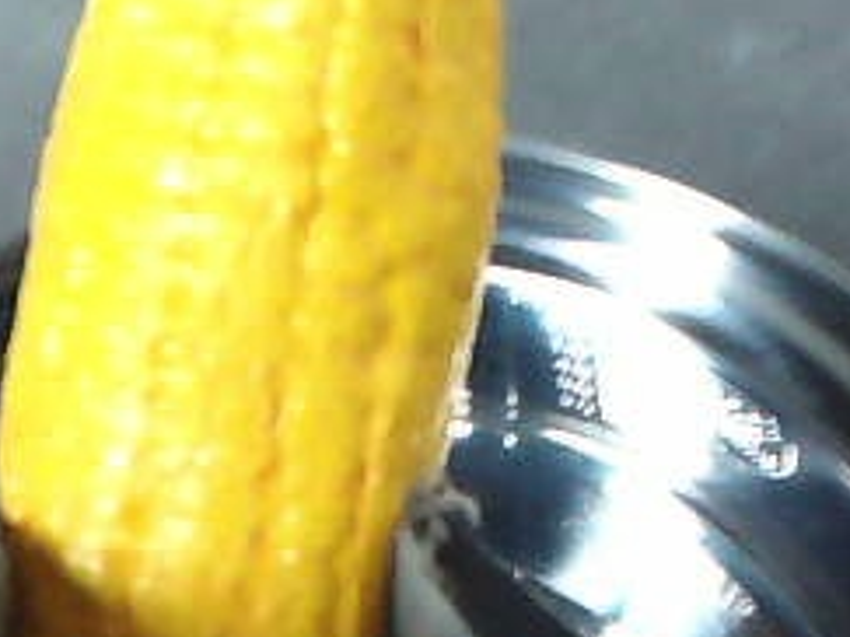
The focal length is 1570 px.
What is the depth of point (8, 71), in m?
0.508
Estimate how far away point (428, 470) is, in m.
0.124
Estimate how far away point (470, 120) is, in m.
0.121
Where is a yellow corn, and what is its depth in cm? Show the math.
Position in the image: (267, 190)
Opposite edges: (12, 351), (441, 419)
Apparent size = sqrt((441 - 12)**2 + (419 - 351)**2) = 434 px
True size ~ 3.4 cm
Distance from the camera = focal length * true size / apparent size = 1570 * 3.4 / 434 = 12.3 cm
